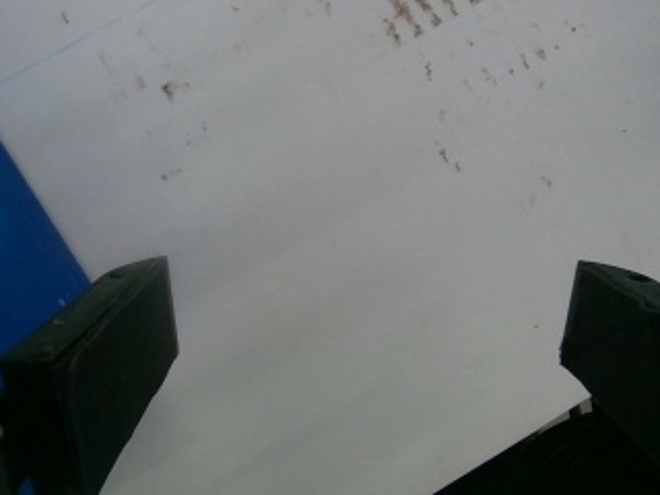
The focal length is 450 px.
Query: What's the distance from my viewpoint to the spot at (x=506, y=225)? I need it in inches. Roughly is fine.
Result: 10 in
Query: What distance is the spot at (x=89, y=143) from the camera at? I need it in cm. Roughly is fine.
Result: 22 cm
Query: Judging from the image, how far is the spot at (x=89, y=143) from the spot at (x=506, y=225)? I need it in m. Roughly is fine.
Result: 0.22 m
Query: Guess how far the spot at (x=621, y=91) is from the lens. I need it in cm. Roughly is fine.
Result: 25 cm
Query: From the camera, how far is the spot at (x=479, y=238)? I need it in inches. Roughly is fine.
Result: 10 in
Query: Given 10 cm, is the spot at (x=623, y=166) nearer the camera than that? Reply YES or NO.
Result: NO
